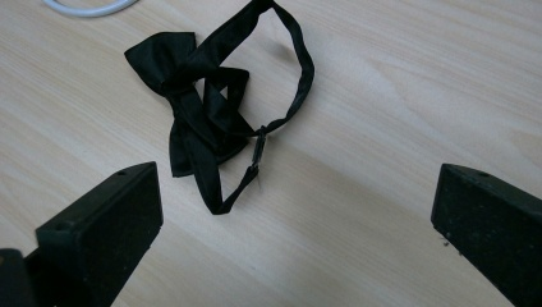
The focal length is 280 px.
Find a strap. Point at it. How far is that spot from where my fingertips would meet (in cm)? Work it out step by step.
Where the fingertips would meet: at (292, 174), depth ≈ 11.2 cm
Strap: at (211, 131), depth ≈ 16.1 cm
Ahead = object depth - fingertip depth = 16.1 - 11.2 = 4.9 cm
Right of the fingertips ≈ -4.3 cm
Down from the fingertips ≈ -2.2 cm
Total distance = √(ahead² + right² + down²) = √(4.9² + (-4.3)² + (-2.2)²) = 6.9 cm
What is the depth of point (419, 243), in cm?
15.5
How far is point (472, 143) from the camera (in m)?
0.157
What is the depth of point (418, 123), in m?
0.162
